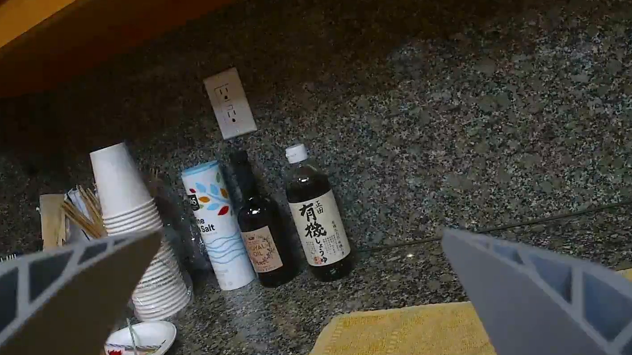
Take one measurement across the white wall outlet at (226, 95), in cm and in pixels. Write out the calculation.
True span: about 11.0 cm
Edges: (219, 73), (240, 134)
Apparent span = sqrt((240 - 219)^2 + (134 - 73)^2) = 65 px
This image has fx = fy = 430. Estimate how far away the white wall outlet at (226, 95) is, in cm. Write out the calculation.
Distance = focal length * true span / apparent span = 430 * 11.0 / 65 = 72.8 cm
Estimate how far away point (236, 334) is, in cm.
55.8
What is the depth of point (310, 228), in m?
0.619
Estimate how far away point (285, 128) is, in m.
0.707
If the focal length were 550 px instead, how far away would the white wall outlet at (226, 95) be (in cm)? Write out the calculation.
Distance = focal length * true span / apparent span = 550 * 11.0 / 65 = 93.1 cm
